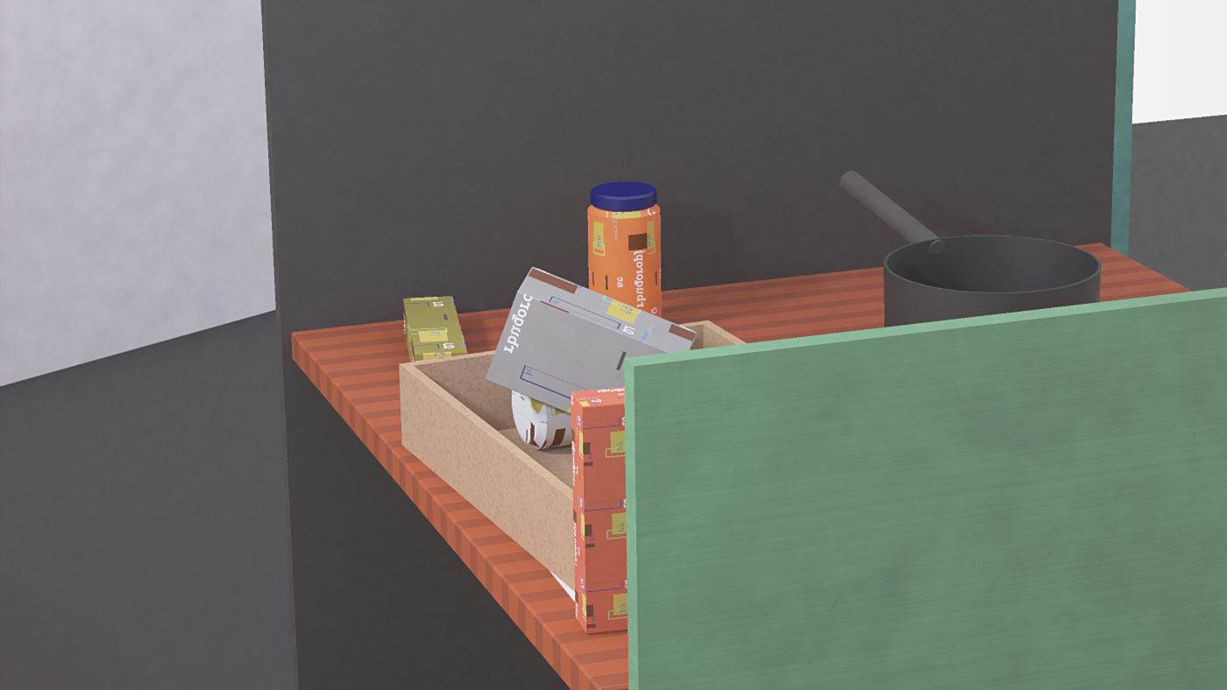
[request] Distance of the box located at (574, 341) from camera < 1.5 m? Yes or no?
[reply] No.
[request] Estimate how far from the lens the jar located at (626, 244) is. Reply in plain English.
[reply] The jar located at (626, 244) appears at a camera distance of 3.07 m.
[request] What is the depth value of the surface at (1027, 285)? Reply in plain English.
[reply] The surface at (1027, 285) has a depth from the camera of 3.03 m.
